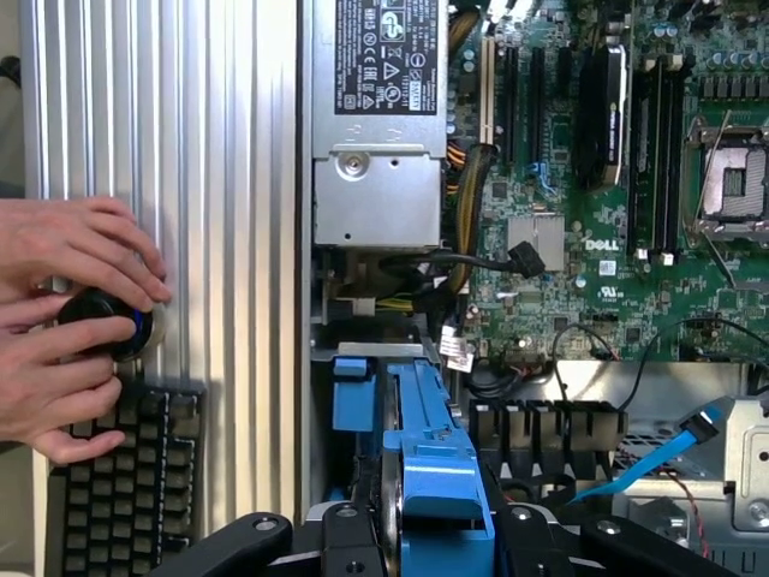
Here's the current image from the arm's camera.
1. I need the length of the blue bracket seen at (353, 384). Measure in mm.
Around 40 millimeters
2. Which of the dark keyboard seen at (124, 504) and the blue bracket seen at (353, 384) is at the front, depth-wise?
The blue bracket
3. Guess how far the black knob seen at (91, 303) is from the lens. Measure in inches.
Around 14.0 inches
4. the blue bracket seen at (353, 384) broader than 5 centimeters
No
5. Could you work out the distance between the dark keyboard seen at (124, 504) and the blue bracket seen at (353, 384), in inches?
Around 10.7 inches
